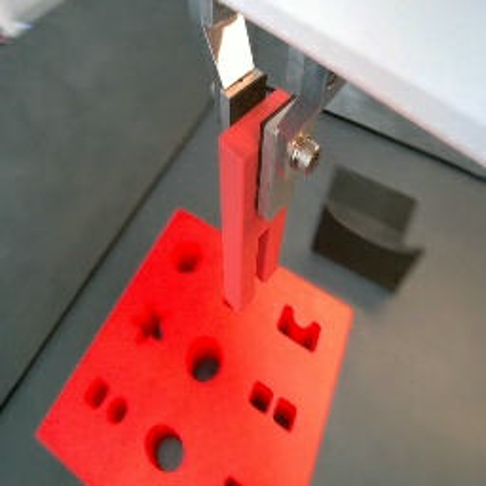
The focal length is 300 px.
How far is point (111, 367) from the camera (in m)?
0.29
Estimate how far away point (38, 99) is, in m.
0.35
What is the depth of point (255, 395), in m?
0.30
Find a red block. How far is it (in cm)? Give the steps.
Position in the image: (261, 418)
Edges: (103, 327), (316, 453)
Apparent size = √((316 - 103)² + (453 - 327)²) = 247 px
Real size ≈ 22.8 cm
Depth = focal length × real size / apparent size = 300 × 22.8 / 247 = 27.7 cm
